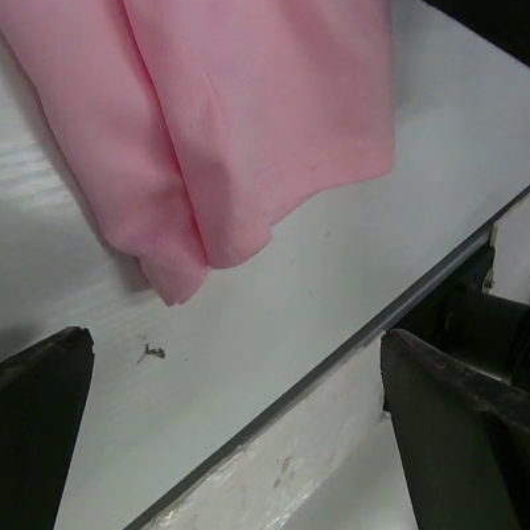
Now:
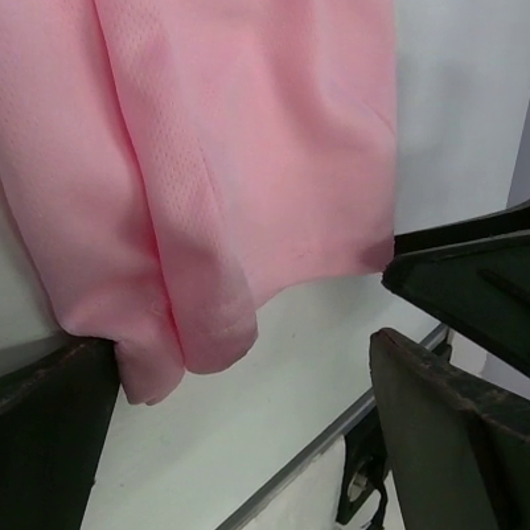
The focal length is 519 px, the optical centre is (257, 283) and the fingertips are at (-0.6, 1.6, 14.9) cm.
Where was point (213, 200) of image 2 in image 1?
[220, 116]
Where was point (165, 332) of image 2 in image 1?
[189, 239]
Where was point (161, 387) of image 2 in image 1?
[189, 288]
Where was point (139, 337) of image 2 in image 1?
[165, 248]
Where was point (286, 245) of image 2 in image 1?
[299, 158]
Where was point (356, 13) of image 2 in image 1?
out of view
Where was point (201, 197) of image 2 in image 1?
[209, 115]
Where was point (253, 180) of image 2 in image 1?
[263, 93]
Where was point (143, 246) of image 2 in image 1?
[167, 164]
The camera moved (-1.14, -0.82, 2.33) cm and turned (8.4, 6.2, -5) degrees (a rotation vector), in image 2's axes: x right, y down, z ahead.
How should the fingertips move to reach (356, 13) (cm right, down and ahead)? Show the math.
Same point in image 1: out of view, so can't triangulate
Depth ≈ 18.9 cm
Right of the camera = (x - centre x) · depth / focal length = (356 - 257) · 18.9 / 519 = 3.6 cm
Down from the camera = (y - centre y) · depth / focal length = (13 - 283) · 18.9 / 519 = -9.8 cm
Offset = (right, down, depth) - fingertips = (3.6, -9.8, 18.9) - (-0.6, 1.6, 14.9) = (4.2, -11.4, 4.0) cm
Between the fingers? no
